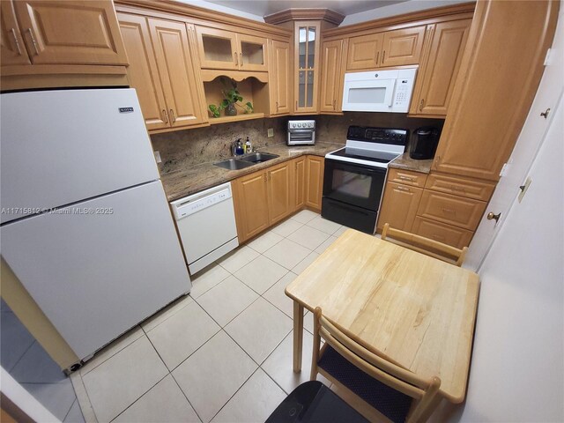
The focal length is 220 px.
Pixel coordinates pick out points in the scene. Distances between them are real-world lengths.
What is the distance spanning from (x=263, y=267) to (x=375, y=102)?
2.10 metres

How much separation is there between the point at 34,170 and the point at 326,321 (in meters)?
1.45

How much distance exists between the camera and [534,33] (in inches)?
52.8

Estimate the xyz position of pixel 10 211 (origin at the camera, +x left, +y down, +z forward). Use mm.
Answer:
(1234, 2, 1005)

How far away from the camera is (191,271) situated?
2.00 m

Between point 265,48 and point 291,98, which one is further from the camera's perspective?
point 291,98

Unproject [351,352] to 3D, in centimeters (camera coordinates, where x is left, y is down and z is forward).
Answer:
(-24, 49, 76)

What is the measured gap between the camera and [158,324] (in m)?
1.68

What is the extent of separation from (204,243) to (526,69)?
8.64 feet

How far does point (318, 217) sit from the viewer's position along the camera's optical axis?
3.06 m

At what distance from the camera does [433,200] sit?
2.09m

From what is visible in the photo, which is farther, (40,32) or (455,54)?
(455,54)

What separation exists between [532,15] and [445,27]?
685mm

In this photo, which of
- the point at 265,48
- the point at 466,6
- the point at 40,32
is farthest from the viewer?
the point at 265,48

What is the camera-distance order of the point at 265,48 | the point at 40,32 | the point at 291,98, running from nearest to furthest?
the point at 40,32
the point at 265,48
the point at 291,98

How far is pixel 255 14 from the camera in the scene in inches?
98.4

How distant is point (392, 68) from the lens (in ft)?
7.18

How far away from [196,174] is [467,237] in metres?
2.58

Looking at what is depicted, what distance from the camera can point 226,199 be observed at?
81.6 inches

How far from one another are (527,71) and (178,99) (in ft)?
8.11

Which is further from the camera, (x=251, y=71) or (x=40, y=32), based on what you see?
(x=251, y=71)

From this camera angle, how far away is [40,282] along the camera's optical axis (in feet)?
3.74

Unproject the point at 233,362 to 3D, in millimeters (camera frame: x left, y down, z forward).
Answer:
(316, 976, 1430)
